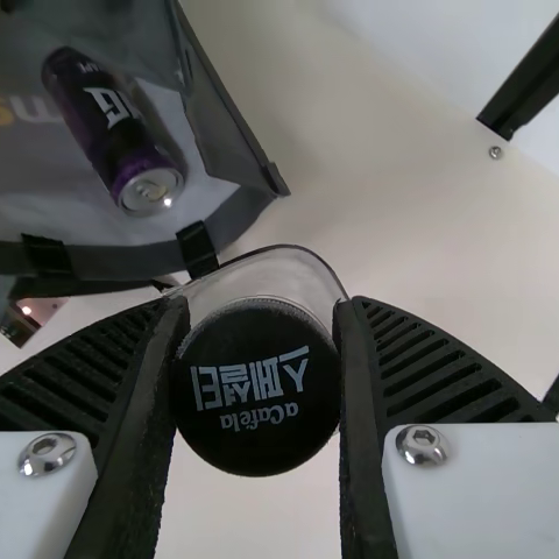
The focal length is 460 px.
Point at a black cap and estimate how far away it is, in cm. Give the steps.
Position in the image: (254, 375)
Edge pixels: (256, 298), (256, 475)
Size in the image = 475 - 298 = 177 px
Real size ~ 3.8 cm
Depth = focal length * real size / size in the image = 460 * 3.8 / 177 = 9.9 cm
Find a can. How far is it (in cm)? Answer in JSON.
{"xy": [140, 175], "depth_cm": 33.3}
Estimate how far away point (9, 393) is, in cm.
8.1
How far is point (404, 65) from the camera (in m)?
0.46
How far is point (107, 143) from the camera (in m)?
0.34
